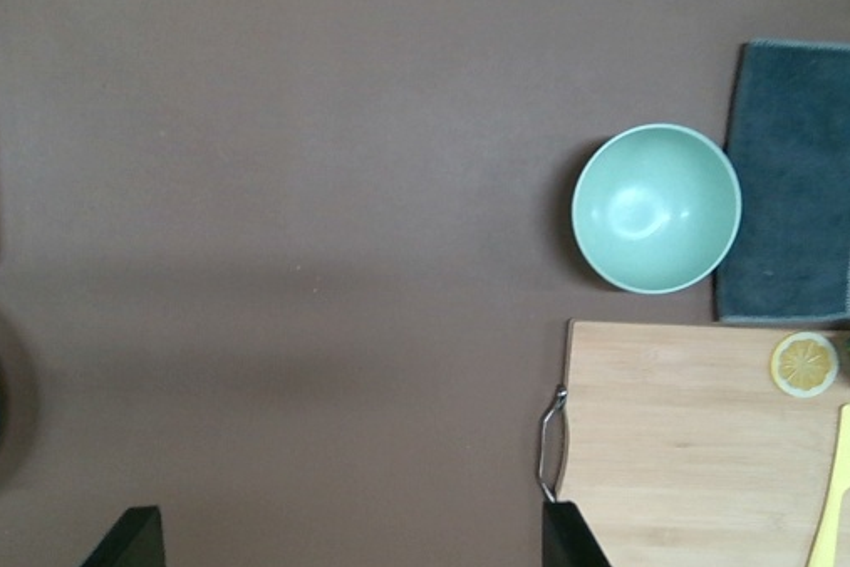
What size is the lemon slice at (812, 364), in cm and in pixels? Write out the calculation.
Real span ≈ 5.9 cm
Edges: (770, 364), (837, 364)
Apparent span = 837 − 770 = 67 px
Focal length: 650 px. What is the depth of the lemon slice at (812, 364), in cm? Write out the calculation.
Distance = focal length × real span ÷ apparent span = 650 × 5.9 ÷ 67 = 57.2 cm
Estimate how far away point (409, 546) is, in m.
0.593
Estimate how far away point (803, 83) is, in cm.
54.5
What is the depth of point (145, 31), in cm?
54.6
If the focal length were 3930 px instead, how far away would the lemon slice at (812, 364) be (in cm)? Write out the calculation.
Distance = focal length × real span ÷ apparent span = 3930 × 5.9 ÷ 67 = 346.1 cm
